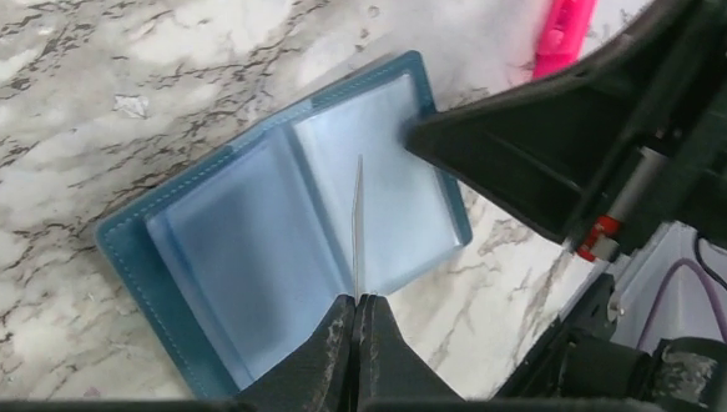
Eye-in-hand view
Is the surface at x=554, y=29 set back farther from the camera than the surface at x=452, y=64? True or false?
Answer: true
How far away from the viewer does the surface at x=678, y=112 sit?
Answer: About 0.183 m.
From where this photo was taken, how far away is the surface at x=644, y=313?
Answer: I'd estimate 0.589 m.
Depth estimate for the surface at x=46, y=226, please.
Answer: 0.171 m from the camera.
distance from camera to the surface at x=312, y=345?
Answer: 0.103 m or so.
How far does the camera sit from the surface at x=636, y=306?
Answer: The camera is 0.566 m from the surface at x=636, y=306.
